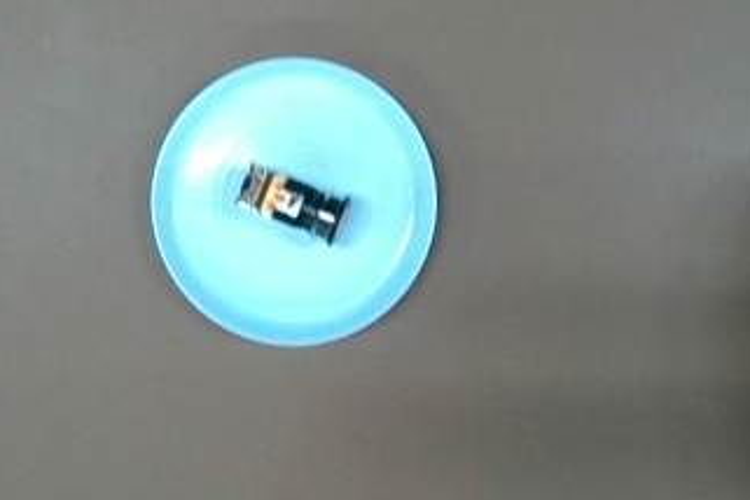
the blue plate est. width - 7 inches
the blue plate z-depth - 24 inches
